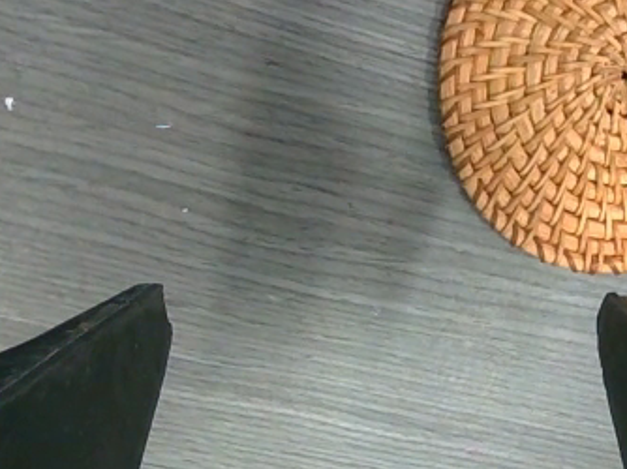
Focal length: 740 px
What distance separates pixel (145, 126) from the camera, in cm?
Roughly 19.0cm
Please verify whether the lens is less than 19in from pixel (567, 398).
Yes
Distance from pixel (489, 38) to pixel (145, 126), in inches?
Roughly 3.6in
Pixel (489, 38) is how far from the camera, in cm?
Roughly 18.7cm
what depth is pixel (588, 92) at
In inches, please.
Roughly 7.5in
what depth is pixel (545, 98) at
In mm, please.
Roughly 190mm
